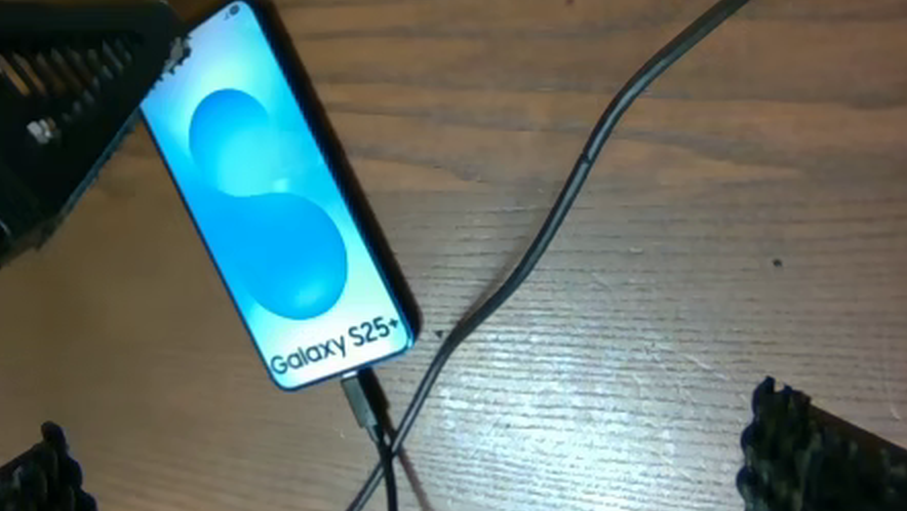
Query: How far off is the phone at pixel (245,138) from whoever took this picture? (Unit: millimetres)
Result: Somewhere near 273 millimetres.
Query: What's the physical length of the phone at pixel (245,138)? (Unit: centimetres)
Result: Best guess, 15.4 centimetres.
